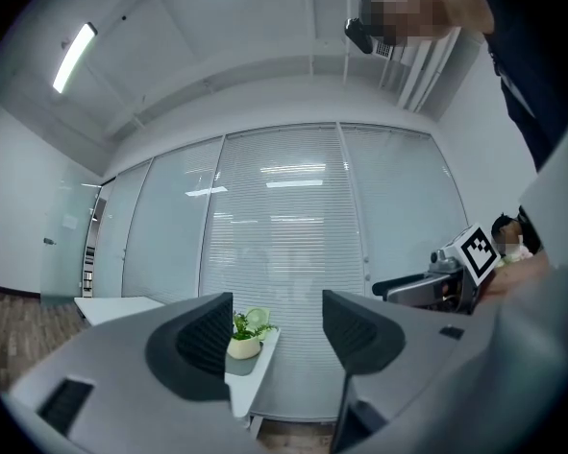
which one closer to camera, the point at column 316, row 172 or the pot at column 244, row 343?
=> the pot at column 244, row 343
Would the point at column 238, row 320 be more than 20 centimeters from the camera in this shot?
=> yes
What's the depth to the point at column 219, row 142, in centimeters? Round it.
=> 121 centimeters
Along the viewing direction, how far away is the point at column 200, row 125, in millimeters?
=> 1304 millimeters
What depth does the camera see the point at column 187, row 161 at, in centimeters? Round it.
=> 121 centimeters
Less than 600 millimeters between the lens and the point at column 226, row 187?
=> no
